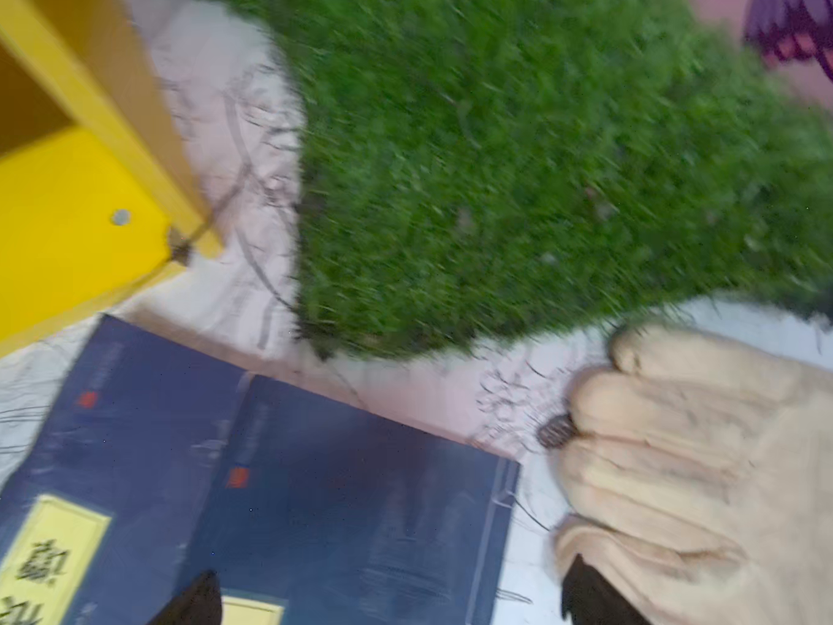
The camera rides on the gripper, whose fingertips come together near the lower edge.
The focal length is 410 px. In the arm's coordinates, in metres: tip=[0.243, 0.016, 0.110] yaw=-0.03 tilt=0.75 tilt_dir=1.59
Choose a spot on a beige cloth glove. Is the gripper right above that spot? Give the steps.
Beige cloth glove: at (784, 494)
Where the gripper would land: (408, 543)
Offset right in the picture ≈ 0.171 m
Offset up in the picture ≈ 0.021 m
Picture right, in the arm's axes = (cos(yaw), sin(yaw)) = (cos(-0.03), sin(-0.03)) = (1.000, -0.030)
Picture up, in the arm's axes = (-sin(yaw), cos(yaw)) = (0.030, 1.000)
Move = offset right · picture right + offset up · picture up = 0.171 · (1.000, -0.030) + 0.021 · (0.030, 1.000) = (0.172, 0.016) m
Goal = tip + move = (0.243, 0.016) + (0.172, 0.016) = (0.415, 0.032) m
Distance to move = √(0.172² + 0.016²) = 0.173 m
Lined up (within 0.02 m)? 0.173 ≥ 0.02, so no
